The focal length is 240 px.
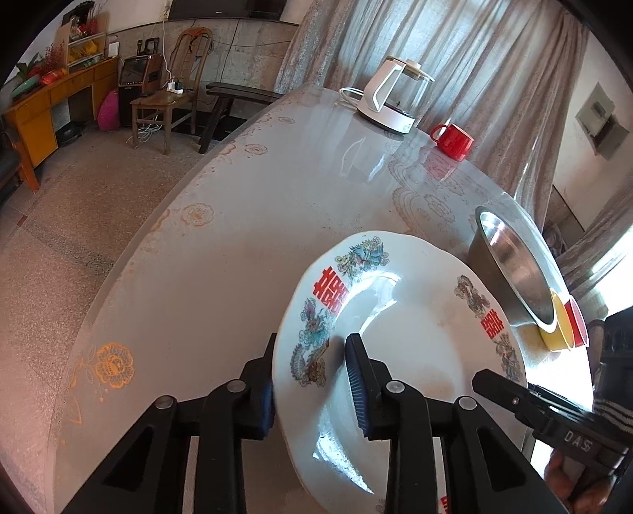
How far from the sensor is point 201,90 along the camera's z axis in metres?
1.341

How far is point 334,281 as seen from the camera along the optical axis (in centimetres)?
12.7

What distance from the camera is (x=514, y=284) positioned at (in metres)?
0.250

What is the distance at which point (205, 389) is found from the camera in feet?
0.350

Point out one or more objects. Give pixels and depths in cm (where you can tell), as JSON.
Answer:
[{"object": "red bowl", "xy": [576, 322]}, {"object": "round table", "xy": [222, 253], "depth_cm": 15.4}, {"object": "white plate", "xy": [412, 328], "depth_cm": 15.8}]

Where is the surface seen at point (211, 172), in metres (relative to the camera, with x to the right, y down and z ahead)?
(-0.096, -0.096, 0.196)

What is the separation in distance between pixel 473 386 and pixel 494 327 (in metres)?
0.055

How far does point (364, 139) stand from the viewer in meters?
0.359

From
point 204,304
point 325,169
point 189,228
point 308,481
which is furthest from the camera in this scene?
point 325,169

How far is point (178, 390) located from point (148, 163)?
1815mm

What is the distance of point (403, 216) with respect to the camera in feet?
0.829

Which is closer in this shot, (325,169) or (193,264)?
(193,264)

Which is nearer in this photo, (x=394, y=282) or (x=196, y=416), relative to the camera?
(x=196, y=416)

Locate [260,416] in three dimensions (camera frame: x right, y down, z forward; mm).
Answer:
(-17, 44, 66)

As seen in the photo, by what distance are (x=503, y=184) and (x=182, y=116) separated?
100.08 inches

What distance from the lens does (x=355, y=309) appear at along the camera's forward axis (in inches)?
5.54

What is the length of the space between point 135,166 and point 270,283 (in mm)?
1798

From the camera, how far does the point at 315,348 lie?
0.347 feet
